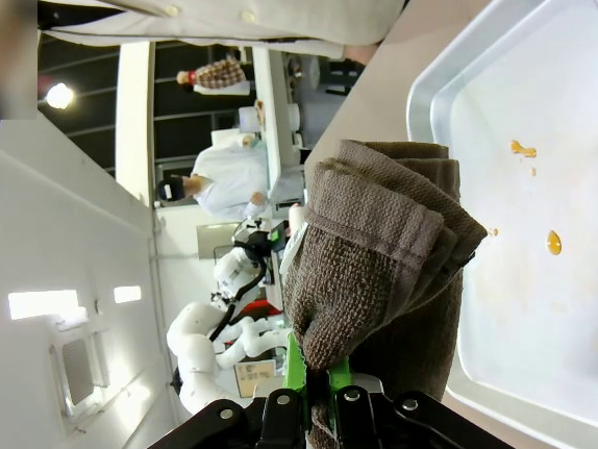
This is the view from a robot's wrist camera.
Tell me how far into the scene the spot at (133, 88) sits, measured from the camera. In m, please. It's roughly 5.517 m from the lens.
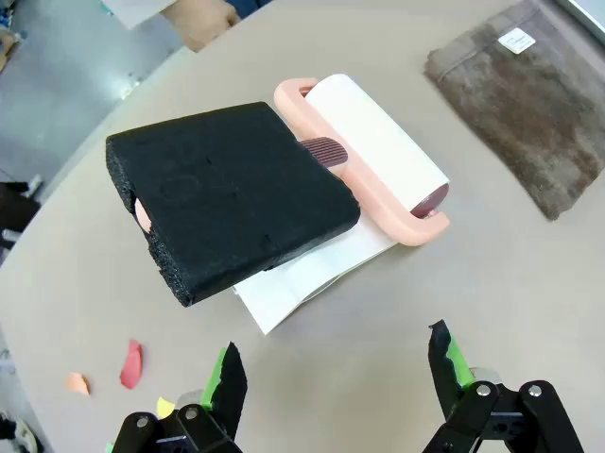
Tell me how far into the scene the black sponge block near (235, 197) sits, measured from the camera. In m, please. It's roughly 0.127 m from the lens.
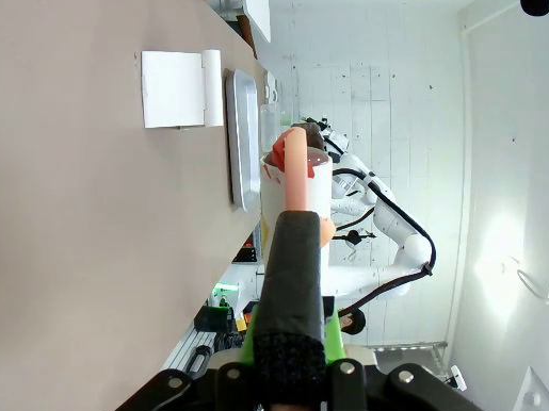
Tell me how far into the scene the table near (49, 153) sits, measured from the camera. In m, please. It's roughly 0.293 m from the lens.
